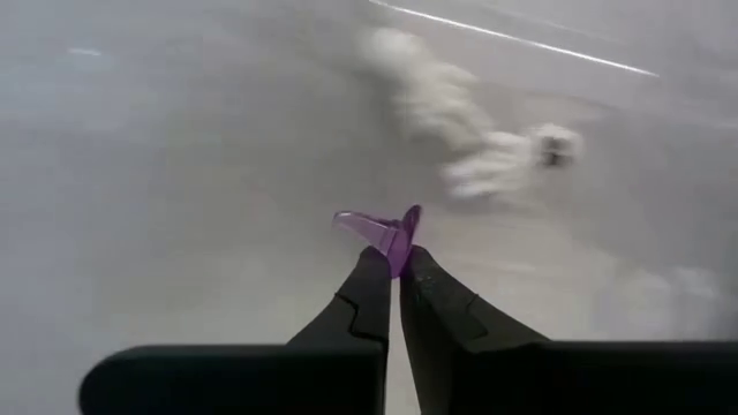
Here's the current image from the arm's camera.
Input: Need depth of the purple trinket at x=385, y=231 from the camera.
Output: Maybe 11.0 cm.
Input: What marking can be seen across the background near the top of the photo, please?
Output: A thin, bright white slanting line
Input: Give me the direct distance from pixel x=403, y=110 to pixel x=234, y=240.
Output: Just about 5.9 cm.
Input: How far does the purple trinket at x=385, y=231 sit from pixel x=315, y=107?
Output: That's roughly 4.0 cm.
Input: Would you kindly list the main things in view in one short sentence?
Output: There is a black gripper, a small see-through purple item, and a blurry, lumpy white object on a greyish surface.
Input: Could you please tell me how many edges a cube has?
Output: Twelve edges
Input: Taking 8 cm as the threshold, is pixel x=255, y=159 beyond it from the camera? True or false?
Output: True
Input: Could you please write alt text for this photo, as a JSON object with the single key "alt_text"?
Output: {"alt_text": "A black two-fingered gripper holds a small, translucent purple item above a blurred grey surface."}
